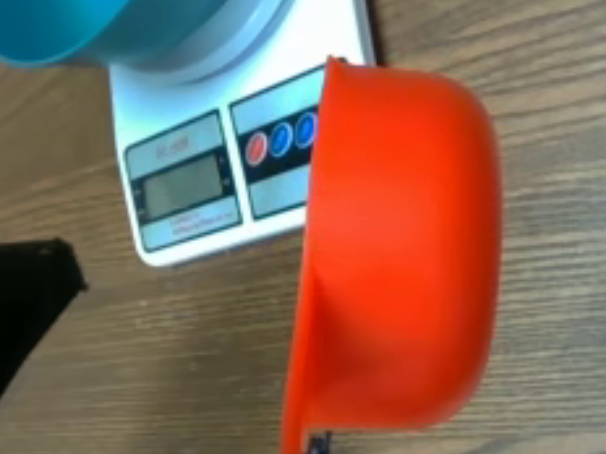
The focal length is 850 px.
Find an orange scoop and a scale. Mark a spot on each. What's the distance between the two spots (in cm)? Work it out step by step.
Orange scoop: pixel (395, 306), depth ≈ 10.9 cm
Scale: pixel (215, 105), depth ≈ 39.7 cm
Difference in the image plane ≈ 8.6 cm
Depth difference = 39.7 - 10.9 = 28.8 cm
Distance = sqrt(difference in the image plane^2 + depth difference^2) = sqrt(8.6^2 + 28.8^2) = 30.1 cm
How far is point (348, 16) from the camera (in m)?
0.36
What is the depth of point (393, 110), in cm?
11.6
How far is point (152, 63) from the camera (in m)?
0.39
